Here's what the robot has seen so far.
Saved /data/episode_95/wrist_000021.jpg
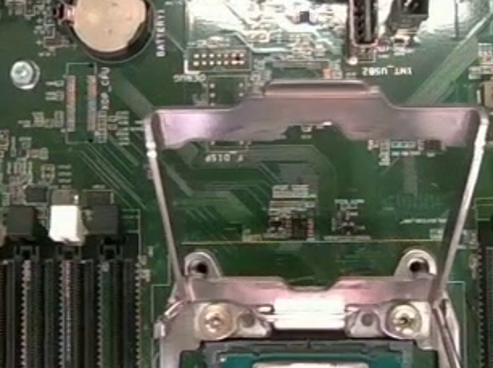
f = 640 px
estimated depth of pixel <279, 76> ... 17 centimeters
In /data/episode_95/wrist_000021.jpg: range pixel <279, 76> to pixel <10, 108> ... 7 centimeters
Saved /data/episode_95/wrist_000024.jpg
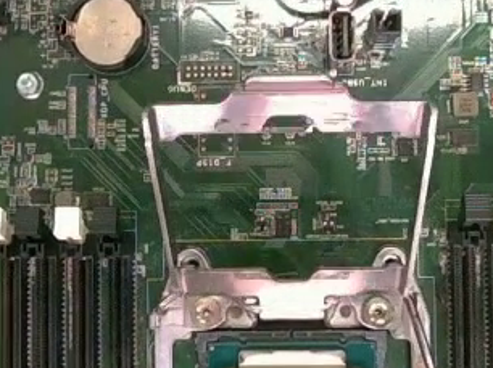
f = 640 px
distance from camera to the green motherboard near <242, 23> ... 18 centimeters
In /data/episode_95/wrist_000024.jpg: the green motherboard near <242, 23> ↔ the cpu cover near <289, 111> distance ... 3 centimeters
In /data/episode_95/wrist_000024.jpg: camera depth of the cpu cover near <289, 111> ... 18 centimeters
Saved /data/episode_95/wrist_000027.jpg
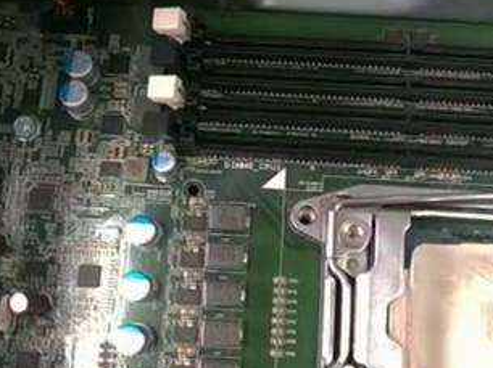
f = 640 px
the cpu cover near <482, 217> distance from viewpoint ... 17 centimeters
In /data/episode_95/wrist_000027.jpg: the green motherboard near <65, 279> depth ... 18 centimeters
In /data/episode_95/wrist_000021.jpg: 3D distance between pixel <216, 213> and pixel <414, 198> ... 5 centimeters
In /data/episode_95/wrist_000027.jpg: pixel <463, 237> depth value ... 17 centimeters
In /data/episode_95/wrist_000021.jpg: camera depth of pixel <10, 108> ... 17 centimeters
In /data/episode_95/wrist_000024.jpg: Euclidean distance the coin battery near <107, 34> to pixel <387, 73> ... 8 centimeters
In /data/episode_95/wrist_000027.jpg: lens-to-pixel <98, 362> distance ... 17 centimeters
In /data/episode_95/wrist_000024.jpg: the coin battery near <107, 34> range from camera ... 18 centimeters
